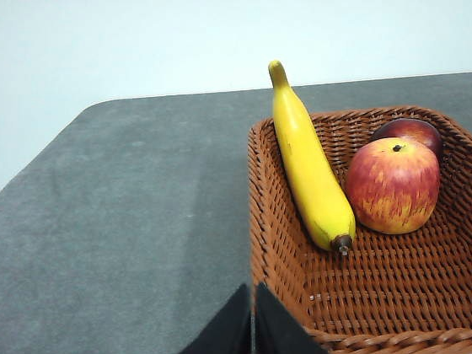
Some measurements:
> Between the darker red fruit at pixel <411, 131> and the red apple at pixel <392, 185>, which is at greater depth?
darker red fruit
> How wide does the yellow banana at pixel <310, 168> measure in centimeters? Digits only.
3.7
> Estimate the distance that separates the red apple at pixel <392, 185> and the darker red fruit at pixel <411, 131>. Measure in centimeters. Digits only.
8.4
